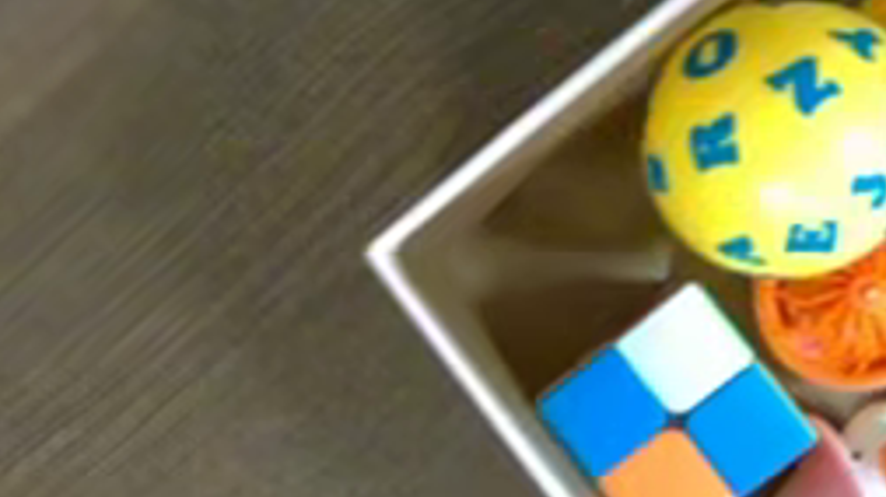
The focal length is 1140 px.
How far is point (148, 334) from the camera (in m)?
0.354
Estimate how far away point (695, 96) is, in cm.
25.4
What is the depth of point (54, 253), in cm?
35.8
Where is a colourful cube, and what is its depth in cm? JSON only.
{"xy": [677, 421], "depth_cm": 28.1}
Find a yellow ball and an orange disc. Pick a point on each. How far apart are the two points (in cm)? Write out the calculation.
Yellow ball: pixel (786, 134), depth ~ 24.4 cm
Orange disc: pixel (856, 323), depth ~ 29.6 cm
Offset in the image plane ~ 5.3 cm
Depth offset = 29.6 - 24.4 = 5.2 cm
Total distance = sqrt(offset in the image plane**2 + depth offset**2) = sqrt(5.3**2 + 5.2**2) = 7.4 cm
